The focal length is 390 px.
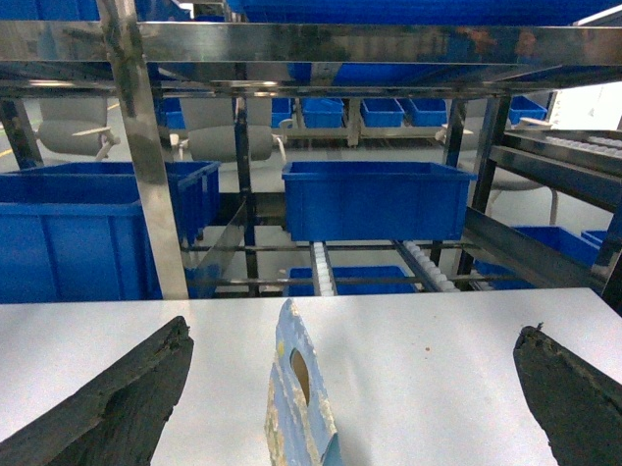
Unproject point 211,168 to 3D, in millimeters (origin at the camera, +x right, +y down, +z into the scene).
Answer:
(-270, -176, 1077)

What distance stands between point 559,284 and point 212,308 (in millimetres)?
630

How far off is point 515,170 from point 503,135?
0.378 feet

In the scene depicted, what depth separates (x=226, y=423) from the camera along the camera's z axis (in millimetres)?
391

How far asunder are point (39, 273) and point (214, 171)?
0.558 meters

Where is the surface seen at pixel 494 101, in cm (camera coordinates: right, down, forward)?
(50.1, -35.8, 106.6)

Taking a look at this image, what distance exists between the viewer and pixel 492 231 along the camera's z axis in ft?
3.150

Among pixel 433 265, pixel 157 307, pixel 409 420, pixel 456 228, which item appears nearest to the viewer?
pixel 409 420

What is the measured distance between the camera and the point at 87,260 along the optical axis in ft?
2.011

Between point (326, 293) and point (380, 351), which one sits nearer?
point (380, 351)

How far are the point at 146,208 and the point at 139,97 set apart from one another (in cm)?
13.5

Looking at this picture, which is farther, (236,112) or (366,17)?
(236,112)

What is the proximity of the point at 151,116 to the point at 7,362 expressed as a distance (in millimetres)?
341

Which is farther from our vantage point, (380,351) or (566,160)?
(566,160)

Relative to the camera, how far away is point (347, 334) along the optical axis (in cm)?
50.5

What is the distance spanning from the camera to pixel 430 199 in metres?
0.952

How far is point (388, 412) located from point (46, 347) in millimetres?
421

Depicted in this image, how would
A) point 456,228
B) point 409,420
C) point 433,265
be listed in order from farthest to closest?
point 456,228 > point 433,265 > point 409,420

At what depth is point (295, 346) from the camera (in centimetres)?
28.4

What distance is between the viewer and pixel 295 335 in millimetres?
286

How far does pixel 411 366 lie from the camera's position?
455mm

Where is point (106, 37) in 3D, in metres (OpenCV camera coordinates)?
(-0.209, -0.200, 0.408)

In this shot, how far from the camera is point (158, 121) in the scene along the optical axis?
0.459 m
